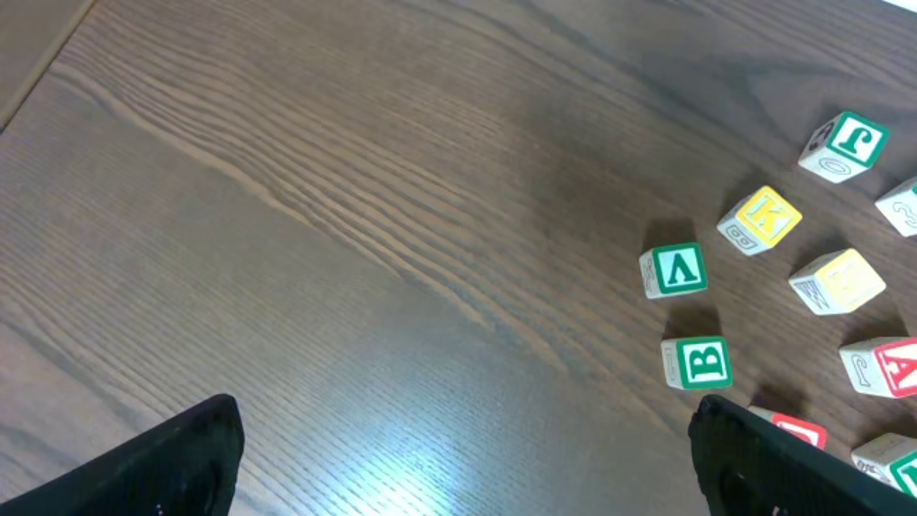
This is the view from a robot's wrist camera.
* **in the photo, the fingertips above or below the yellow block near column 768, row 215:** below
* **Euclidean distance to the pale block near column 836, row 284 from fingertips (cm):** 30
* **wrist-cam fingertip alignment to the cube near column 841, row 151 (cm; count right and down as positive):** (24, 0)
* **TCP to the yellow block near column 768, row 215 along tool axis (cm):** 20
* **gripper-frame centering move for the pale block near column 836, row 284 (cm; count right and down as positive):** (23, 7)
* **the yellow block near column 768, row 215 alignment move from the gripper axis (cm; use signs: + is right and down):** (19, 3)
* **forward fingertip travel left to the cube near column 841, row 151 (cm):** 22
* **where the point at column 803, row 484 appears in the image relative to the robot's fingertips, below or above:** below
